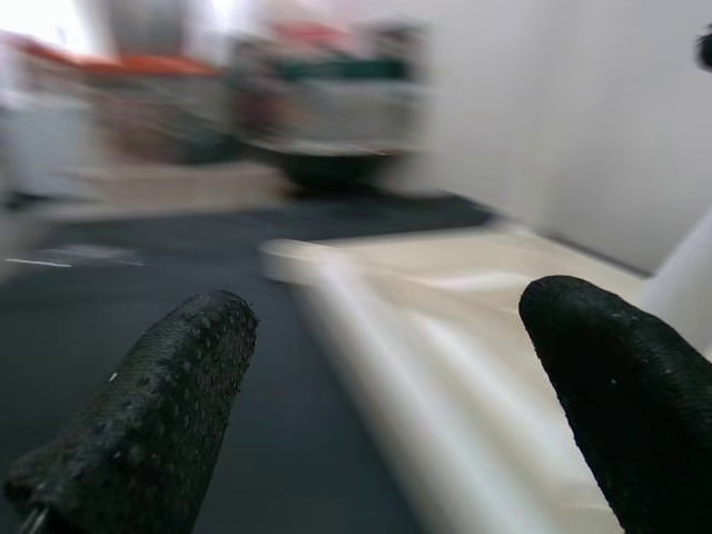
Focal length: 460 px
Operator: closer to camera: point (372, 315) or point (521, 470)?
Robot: Should be point (521, 470).
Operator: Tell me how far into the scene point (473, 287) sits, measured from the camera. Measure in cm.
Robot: That's 47.2 centimetres.
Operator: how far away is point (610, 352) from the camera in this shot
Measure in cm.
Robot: Roughly 7.2 centimetres.
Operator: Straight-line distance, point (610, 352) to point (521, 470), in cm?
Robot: 21.3 centimetres or so.
